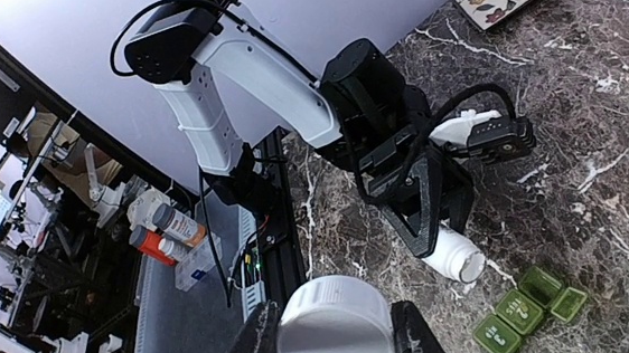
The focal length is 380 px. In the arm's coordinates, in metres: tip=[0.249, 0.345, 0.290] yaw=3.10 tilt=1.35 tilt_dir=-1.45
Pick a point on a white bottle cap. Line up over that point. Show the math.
White bottle cap: pixel (335, 342)
Going straight down, the gripper lands at: (334, 319)
Error right in the image ≈ 0.008 m
Error up in the image ≈ -0.011 m
Image right, in the arm's axes = (cos(yaw), sin(yaw)) = (cos(3.10), sin(3.10)) = (-0.999, 0.042)
Image up, in the arm's axes = (-sin(yaw), cos(yaw)) = (-0.042, -0.999)
Move = error right * image right + error up * image up = 0.008 * (-0.999, 0.042) + (-0.011) * (-0.042, -0.999) = (-0.008, 0.011) m
Goal = tip + move = (0.249, 0.345) + (-0.008, 0.011) = (0.241, 0.356) m
Length of the move = sqrt((-0.008)^2 + 0.011^2) = 0.014 m
Lined up before moving (within 0.02 m)? 0.014 < 0.02, so yes
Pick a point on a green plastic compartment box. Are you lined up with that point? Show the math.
Green plastic compartment box: pixel (496, 336)
Going straight down, the gripper lands at: (334, 319)
Error right in the image ≈ -0.021 m (as if seen from straight overhead; perspective puts the point's pixel right of the landing spot)
Error up in the image ≈ 0.051 m (as if seen from straight overhead; perspective puts the point's pixel below the landing spot)
Image right, in the arm's axes = (cos(yaw), sin(yaw)) = (cos(3.10), sin(3.10)) = (-0.999, 0.042)
Image up, in the arm's axes = (-sin(yaw), cos(yaw)) = (-0.042, -0.999)
Move = error right * image right + error up * image up = -0.021 * (-0.999, 0.042) + 0.051 * (-0.042, -0.999) = (0.019, -0.052) m
Goal = tip + move = (0.249, 0.345) + (0.019, -0.052) = (0.268, 0.293) m
Length of the move = sqrt(0.019^2 + (-0.052)^2) = 0.055 m
Lined up (within 0.02 m)? 0.055 >= 0.02, so no
